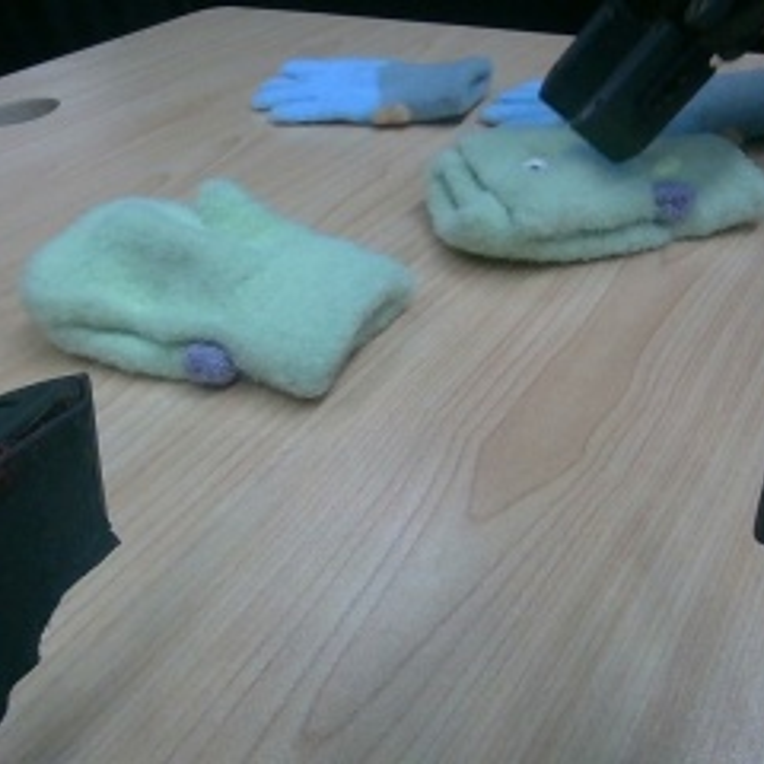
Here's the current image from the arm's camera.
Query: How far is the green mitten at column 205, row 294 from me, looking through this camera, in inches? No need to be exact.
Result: Approximately 8 inches
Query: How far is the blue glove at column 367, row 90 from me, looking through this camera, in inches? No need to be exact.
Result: Approximately 14 inches
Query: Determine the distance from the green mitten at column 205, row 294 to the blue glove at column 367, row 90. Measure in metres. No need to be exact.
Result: Approximately 0.21 metres
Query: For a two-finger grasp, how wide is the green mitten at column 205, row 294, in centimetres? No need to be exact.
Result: Approximately 11 centimetres
